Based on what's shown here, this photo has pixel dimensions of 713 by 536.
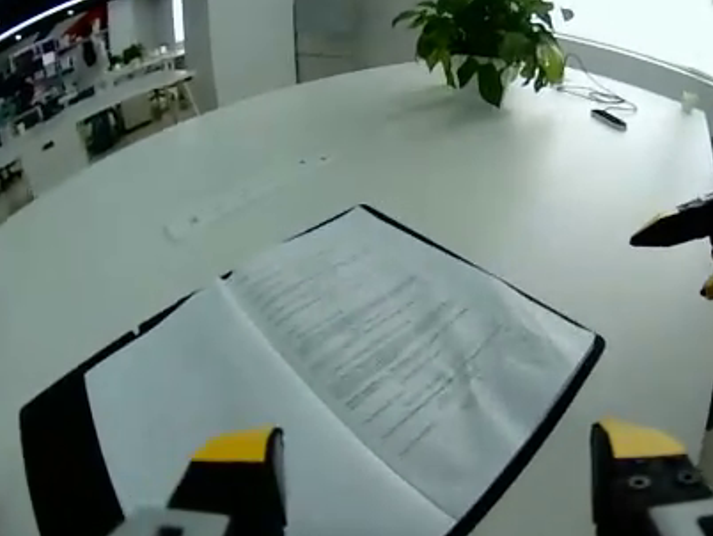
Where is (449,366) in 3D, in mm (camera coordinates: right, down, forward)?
(66, 73, 261)

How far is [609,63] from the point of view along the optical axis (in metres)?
1.586

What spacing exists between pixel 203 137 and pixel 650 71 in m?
2.255

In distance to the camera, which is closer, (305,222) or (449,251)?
(449,251)

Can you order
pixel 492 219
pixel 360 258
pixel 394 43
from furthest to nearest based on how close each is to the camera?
1. pixel 394 43
2. pixel 492 219
3. pixel 360 258

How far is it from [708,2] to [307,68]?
3.437 metres

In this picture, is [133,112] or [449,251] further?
[133,112]

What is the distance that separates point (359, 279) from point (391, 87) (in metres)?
0.831

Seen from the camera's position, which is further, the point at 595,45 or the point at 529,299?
the point at 595,45

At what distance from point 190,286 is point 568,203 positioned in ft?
1.567

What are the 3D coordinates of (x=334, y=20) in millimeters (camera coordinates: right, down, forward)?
(-310, -2174, 2813)

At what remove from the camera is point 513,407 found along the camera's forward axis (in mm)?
226

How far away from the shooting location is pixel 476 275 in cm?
33.1

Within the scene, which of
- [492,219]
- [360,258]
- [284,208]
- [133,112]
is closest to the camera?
[360,258]

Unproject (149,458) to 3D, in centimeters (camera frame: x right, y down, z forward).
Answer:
(-16.4, 14.0, 22.5)

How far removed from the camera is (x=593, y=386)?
23.4 centimetres

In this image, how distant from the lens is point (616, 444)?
7.5 centimetres

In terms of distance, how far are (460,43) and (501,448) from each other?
2.588 feet

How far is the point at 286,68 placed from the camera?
272.4cm

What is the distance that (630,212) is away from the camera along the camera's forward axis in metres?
0.414

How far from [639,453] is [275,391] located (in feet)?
0.784

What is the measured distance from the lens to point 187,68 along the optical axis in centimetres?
256.6

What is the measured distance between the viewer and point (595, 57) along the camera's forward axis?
1.633m
